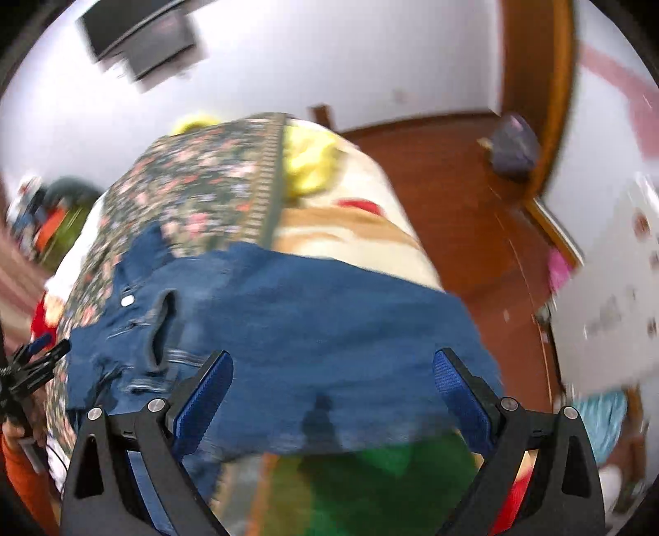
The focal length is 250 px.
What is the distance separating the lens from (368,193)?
448 mm

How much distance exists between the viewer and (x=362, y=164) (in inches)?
20.17

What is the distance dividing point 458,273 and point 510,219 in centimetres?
41.9

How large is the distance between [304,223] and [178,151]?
0.617 meters

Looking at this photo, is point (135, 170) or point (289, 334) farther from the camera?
point (135, 170)

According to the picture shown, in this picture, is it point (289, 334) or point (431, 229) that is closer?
point (289, 334)

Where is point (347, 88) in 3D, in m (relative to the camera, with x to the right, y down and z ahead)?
(0.093, -1.152, 1.226)

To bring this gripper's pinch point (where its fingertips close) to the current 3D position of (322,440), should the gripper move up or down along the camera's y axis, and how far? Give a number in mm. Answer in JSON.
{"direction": "down", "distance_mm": 83}

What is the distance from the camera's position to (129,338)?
27.6 centimetres

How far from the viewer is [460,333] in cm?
22.5

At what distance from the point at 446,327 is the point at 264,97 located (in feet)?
4.992

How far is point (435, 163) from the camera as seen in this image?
1.205 m

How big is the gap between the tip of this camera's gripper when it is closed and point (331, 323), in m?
0.084

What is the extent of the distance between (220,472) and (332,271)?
8.35 inches

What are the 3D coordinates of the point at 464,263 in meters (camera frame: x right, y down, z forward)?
(0.498, -0.056, 0.860)

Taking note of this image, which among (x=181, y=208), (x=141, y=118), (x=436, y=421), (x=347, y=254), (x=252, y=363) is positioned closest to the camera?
(x=436, y=421)

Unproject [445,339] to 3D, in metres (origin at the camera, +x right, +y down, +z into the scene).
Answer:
(0.105, 0.057, 0.216)

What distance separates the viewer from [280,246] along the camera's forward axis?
283 mm

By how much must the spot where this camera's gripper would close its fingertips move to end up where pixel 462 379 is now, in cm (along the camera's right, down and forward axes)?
(4.7, 0.1, -4.9)

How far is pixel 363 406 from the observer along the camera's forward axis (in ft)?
0.562

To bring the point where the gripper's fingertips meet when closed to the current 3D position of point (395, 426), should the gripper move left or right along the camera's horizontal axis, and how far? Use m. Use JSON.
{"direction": "right", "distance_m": 0.045}

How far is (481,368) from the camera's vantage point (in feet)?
0.674

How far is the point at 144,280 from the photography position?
0.332 metres

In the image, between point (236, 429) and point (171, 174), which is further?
point (171, 174)

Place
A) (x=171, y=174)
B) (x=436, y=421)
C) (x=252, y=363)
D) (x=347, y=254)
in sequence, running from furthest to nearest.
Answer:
(x=171, y=174) > (x=347, y=254) > (x=252, y=363) > (x=436, y=421)

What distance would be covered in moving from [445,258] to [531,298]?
37.9 cm

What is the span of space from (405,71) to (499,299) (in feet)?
4.759
